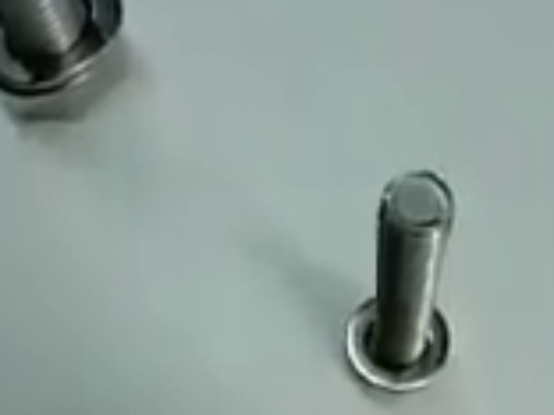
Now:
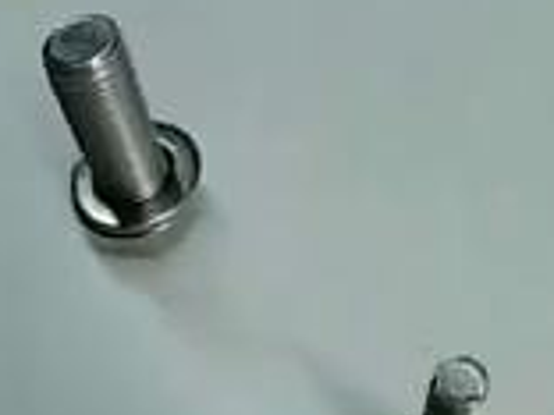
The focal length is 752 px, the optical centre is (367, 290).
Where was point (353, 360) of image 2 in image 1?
[301, 221]
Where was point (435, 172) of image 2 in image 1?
[393, 18]
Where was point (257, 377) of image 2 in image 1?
[191, 246]
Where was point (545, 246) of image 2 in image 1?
[521, 92]
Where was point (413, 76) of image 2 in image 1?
out of view
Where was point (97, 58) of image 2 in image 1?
out of view
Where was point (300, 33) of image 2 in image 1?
out of view
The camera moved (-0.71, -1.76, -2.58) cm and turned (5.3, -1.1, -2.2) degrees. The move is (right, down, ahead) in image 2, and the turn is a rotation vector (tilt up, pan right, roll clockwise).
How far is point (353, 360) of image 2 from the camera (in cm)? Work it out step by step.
Match in image 1: (301, 221)
Lens distortion: small
Corrected for the turn = (301, 221) rotated by (-5.3, 1.1, 2.2) degrees = (317, 289)
Shift in y = 289 - 360 = -71 px
Pixels from centre = 289 - 290 = -1 px
Depth = (focal length * move down - pixels from centre * move ahead) / shift = (752 * (-1.76) - (-1) * (-2.58)) / (-71) = (-1323.52 - 2.58) / (-71) = -1326.1 / (-71) = 18.7 cm
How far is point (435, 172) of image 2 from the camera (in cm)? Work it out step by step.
Match in image 1: (393, 18)
Lens distortion: too large to triangulate
Depth: about 21.2 cm
